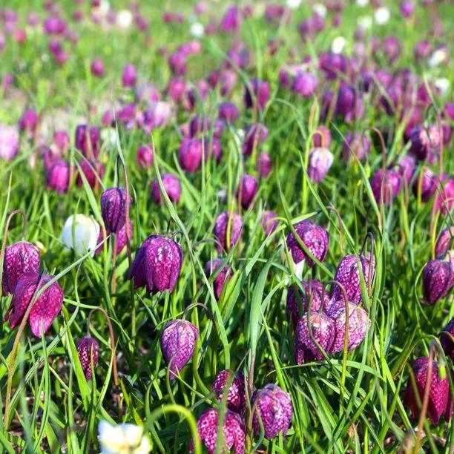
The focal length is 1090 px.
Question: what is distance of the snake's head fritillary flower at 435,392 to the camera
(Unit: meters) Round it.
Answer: Looks like 0.70 meters.

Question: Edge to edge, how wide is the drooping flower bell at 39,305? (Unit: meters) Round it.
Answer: Probably around 0.04 meters.

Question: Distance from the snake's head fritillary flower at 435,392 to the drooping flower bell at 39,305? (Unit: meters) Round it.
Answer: approx 0.26 meters

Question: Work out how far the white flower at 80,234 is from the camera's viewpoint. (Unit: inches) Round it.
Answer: Somewhere near 34 inches.

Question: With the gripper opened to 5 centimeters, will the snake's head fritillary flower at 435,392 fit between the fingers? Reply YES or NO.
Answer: YES

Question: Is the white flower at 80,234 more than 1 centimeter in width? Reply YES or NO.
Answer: YES

